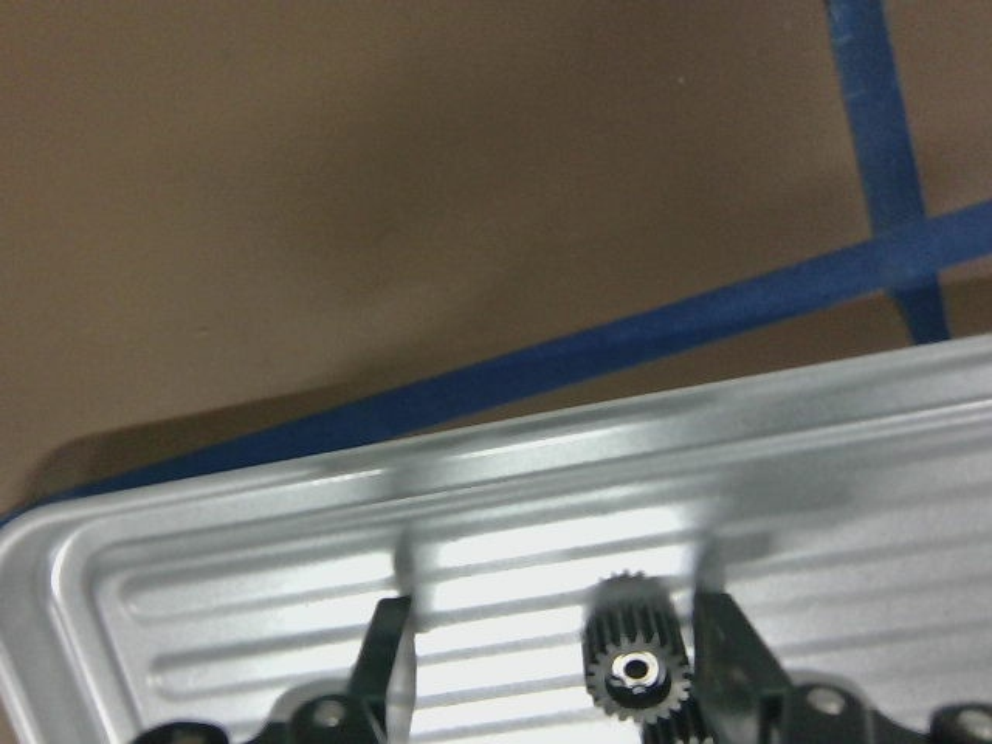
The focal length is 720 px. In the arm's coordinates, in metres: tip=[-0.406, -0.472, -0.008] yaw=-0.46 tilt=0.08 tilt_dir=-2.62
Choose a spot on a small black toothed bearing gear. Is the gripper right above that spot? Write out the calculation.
Small black toothed bearing gear: at (639, 678)
Spot straight below the gripper: (552, 631)
Gap right in the image ≈ 0.018 m
Gap up in the image ≈ -0.005 m
Image right, in the arm's axes = (cos(yaw), sin(yaw)) = (cos(-0.46), sin(-0.46)) = (0.896, -0.444)
Image up, in the arm's axes = (-sin(yaw), cos(yaw)) = (0.444, 0.896)
Move = gap right * image right + gap up * image up = 0.018 * (0.896, -0.444) + (-0.005) * (0.444, 0.896) = (0.014, -0.012) m
New position = tip + move = (-0.406, -0.472) + (0.014, -0.012) = (-0.392, -0.484) m
Distance to move = sqrt(0.014^2 + (-0.012)^2) = 0.018 m
Lined up (within 0.02 m)? 0.018 < 0.02, so yes
